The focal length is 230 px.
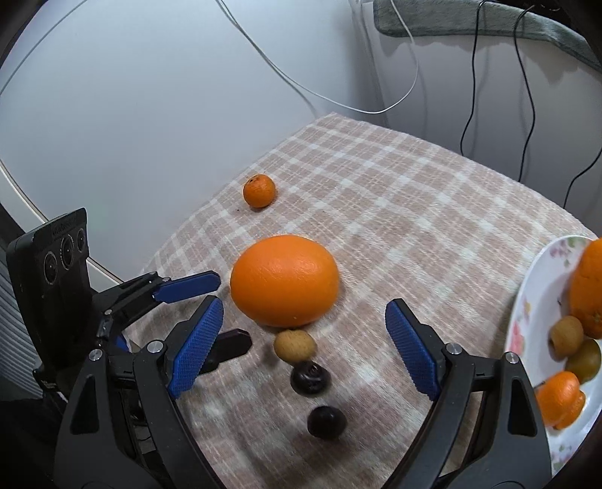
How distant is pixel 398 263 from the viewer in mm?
170

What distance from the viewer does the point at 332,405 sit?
122mm

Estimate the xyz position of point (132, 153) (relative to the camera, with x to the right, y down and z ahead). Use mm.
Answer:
(-223, -110, 227)

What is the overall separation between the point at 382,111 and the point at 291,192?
13.72 inches

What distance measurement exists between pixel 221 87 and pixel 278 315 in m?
0.297

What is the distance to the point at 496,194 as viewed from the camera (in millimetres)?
165

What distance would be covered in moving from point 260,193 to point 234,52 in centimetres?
21.5

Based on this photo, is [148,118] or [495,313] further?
[148,118]

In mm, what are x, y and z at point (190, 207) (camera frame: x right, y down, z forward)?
(-168, -47, 318)

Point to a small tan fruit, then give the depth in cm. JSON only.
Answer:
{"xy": [294, 345], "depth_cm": 13.7}

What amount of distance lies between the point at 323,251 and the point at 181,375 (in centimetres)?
11.4

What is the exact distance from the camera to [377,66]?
1.200ft

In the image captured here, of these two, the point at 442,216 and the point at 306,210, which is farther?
the point at 306,210

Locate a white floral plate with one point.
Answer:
(534, 301)

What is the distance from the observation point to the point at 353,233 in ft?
0.660

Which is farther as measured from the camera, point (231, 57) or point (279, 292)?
point (231, 57)

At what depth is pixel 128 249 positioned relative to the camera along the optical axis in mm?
281

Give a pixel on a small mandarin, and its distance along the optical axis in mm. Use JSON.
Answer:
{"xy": [259, 190], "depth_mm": 251}

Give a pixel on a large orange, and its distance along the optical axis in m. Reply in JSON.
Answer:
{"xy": [284, 280], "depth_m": 0.135}

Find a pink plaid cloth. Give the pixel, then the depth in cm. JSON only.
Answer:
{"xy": [414, 210], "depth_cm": 19.0}

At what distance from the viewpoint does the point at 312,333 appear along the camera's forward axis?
0.528 ft

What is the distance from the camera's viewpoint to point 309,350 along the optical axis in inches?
5.44
